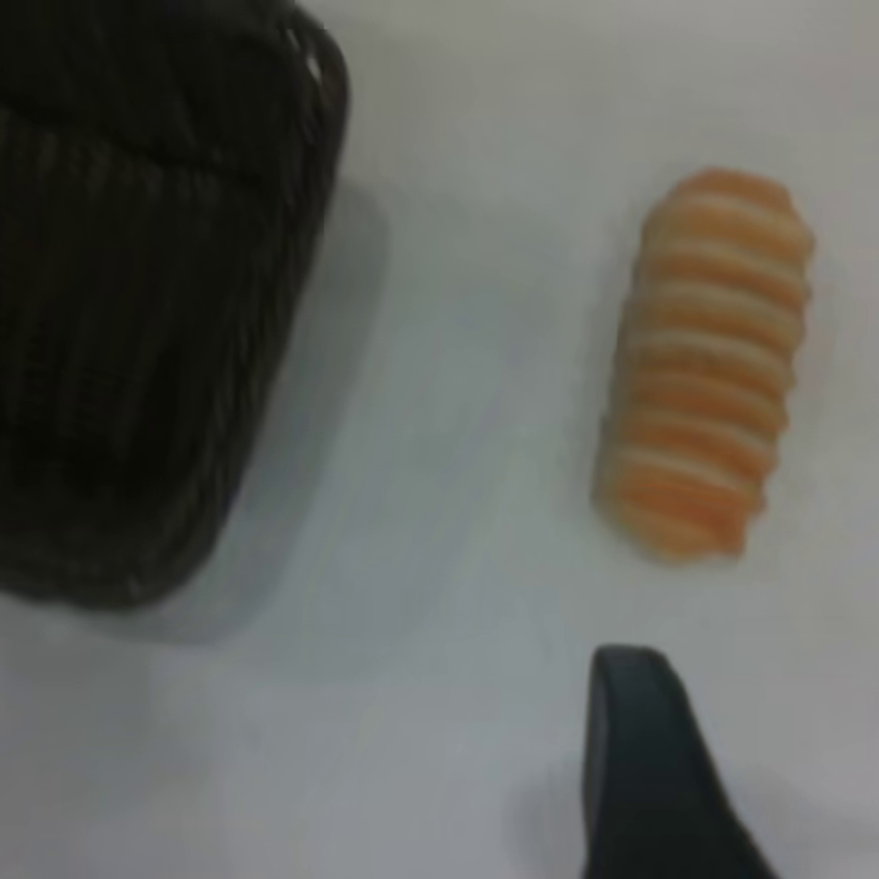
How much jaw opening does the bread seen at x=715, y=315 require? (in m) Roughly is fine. 0.06 meters
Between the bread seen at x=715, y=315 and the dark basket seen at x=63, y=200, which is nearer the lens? the bread
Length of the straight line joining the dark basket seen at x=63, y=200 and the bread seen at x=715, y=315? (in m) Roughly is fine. 0.27 meters
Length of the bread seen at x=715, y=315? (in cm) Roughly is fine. 15 centimeters
